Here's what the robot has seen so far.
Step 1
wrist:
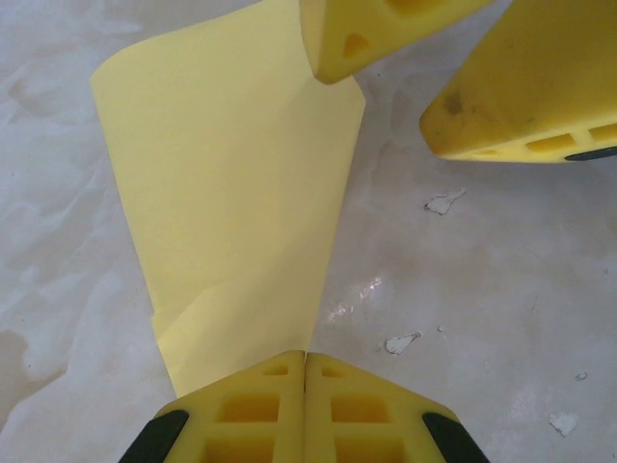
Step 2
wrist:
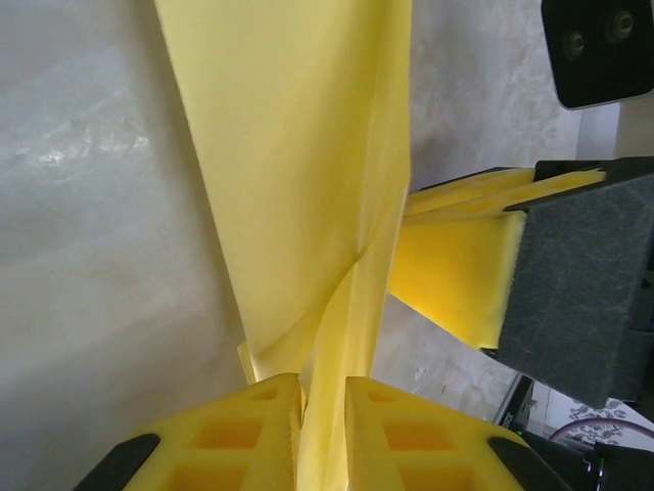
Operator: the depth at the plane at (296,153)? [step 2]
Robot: 9.8cm
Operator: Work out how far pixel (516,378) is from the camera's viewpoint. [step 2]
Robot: 40.9cm
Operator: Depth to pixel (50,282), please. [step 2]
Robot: 6.3cm
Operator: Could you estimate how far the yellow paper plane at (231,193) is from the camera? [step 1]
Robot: 13.4cm
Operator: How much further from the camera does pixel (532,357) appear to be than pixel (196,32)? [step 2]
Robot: 2.3cm
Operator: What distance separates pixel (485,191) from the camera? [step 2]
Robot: 12.7cm
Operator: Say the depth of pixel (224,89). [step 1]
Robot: 14.7cm
